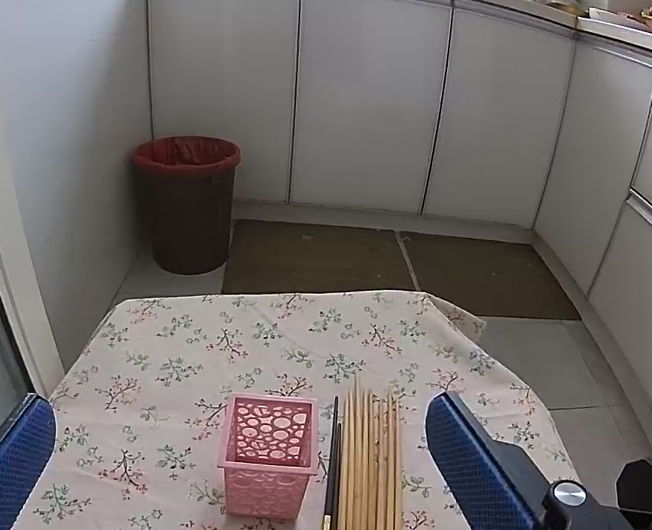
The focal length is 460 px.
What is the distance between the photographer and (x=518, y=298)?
3.984ft

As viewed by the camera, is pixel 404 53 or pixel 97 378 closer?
pixel 97 378

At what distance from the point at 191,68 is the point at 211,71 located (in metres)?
0.057

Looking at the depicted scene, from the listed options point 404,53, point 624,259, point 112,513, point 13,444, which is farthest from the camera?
point 404,53

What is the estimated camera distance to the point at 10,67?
1.588 ft

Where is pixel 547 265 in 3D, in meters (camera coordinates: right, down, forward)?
(0.715, -0.003, 1.356)

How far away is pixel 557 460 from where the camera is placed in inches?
18.32

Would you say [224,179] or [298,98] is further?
[298,98]

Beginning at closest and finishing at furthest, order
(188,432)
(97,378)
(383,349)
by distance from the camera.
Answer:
(188,432)
(97,378)
(383,349)

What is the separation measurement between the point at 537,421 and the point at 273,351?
354mm

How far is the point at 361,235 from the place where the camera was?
138.3 centimetres

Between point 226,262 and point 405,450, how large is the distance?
32.72 inches

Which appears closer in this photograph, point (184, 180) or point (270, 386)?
point (270, 386)

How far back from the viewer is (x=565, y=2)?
4.074 feet

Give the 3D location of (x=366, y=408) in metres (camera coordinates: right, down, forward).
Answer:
(0.050, 0.162, 0.509)

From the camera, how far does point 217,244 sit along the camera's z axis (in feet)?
3.728

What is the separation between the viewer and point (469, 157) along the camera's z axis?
4.198 feet

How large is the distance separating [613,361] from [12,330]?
1.224 metres

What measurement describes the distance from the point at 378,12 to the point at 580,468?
113.3 centimetres

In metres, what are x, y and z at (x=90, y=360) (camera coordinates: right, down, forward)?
(-0.289, 0.120, 0.509)

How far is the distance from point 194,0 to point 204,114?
1.049ft

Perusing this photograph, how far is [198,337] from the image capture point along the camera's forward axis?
57.4cm

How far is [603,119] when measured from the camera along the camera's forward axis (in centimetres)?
100.6
